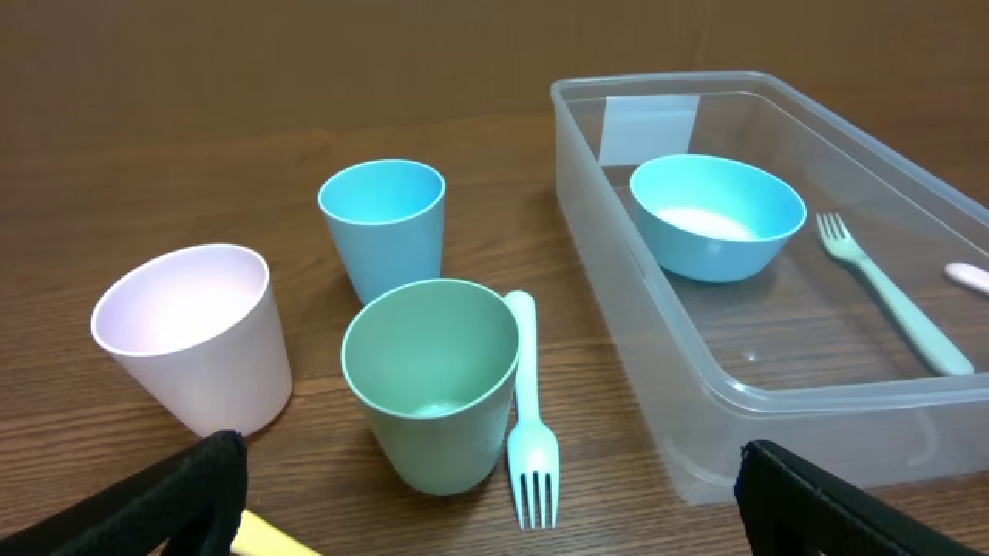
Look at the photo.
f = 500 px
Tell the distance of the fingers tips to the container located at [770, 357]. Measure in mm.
273 millimeters
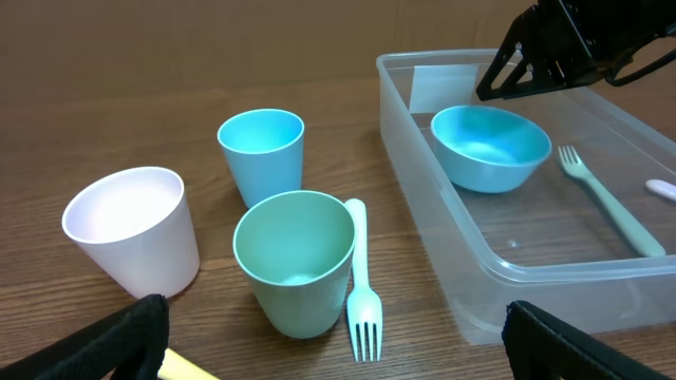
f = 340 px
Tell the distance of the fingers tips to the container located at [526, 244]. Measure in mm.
273 millimeters
